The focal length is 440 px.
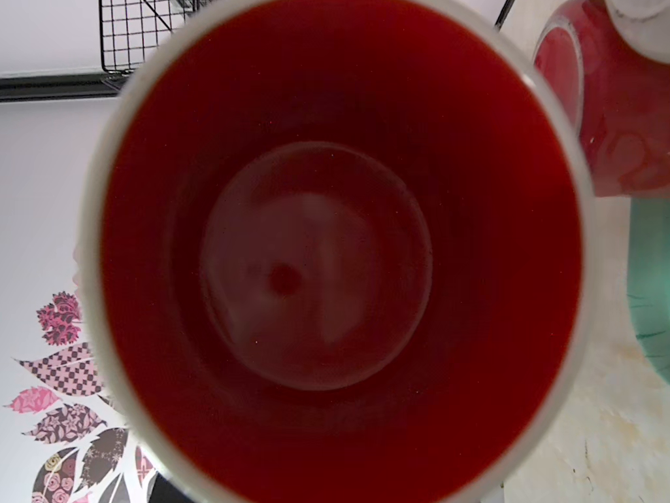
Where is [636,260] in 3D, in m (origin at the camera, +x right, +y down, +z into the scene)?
(0.187, 0.005, 0.256)

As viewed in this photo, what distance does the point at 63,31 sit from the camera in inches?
26.27

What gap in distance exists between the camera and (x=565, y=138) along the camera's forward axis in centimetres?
6.5

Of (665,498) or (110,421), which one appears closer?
(665,498)

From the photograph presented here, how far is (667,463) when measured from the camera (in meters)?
0.260

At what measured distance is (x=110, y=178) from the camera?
0.063 m

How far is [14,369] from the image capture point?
80.5cm

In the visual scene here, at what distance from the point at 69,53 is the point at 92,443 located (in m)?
0.597

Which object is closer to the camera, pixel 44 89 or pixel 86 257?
pixel 86 257

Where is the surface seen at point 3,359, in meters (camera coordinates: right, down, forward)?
(-0.563, 0.171, 0.807)

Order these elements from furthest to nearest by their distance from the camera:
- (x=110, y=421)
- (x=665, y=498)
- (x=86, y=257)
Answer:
1. (x=110, y=421)
2. (x=665, y=498)
3. (x=86, y=257)

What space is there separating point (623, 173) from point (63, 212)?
0.864m

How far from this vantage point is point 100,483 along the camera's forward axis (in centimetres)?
78.7

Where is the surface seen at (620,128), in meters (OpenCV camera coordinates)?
(0.110, -0.044, 0.159)

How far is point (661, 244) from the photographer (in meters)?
0.248

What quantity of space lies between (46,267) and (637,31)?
90.2 cm

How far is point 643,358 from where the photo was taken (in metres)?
0.281

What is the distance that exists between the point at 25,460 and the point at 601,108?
38.16 inches

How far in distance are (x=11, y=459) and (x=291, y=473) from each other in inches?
37.32

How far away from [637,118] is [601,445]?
288 millimetres

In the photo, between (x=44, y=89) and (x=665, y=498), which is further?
(x=44, y=89)

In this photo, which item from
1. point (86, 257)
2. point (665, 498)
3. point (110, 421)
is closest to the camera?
point (86, 257)

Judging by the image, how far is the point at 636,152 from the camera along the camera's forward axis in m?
0.163
